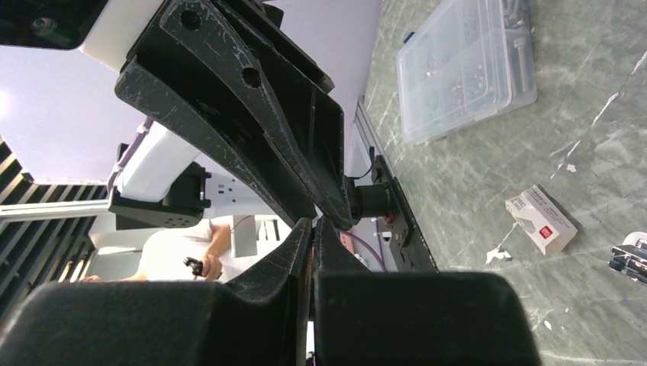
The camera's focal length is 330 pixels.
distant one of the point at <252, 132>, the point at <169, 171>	point at <169, 171>
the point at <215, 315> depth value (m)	0.032
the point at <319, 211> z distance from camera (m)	0.158
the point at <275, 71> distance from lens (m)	0.169
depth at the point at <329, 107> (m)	0.188
